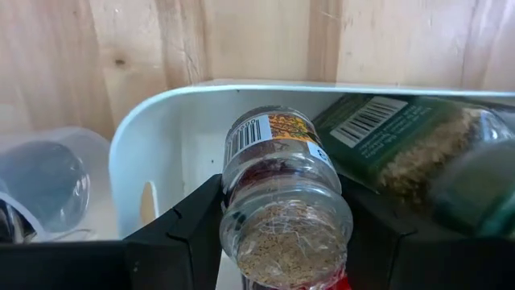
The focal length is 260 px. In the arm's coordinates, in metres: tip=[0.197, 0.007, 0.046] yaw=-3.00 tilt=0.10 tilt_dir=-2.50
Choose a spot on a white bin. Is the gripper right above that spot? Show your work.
White bin: at (173, 121)
Going straight down, the gripper lands at: (281, 188)
Gap right in the picture ~ -0.054 m
Gap up in the picture ~ 0.017 m
Picture right, in the arm's axes = (cos(yaw), sin(yaw)) = (cos(-3.00), sin(-3.00)) = (-0.990, -0.141)
Picture up, in the arm's axes = (-sin(yaw), cos(yaw)) = (0.141, -0.990)
Move = gap right * picture right + gap up * picture up = -0.054 * (-0.990, -0.141) + 0.017 * (0.141, -0.990) = (0.056, -0.009) m
Goal = tip + move = (0.197, 0.007) + (0.056, -0.009) = (0.253, -0.002) m
Length of the move = sqrt(0.056**2 + (-0.009)**2) = 0.057 m
Lined up (within 0.02 m)? 0.057 >= 0.02, so no
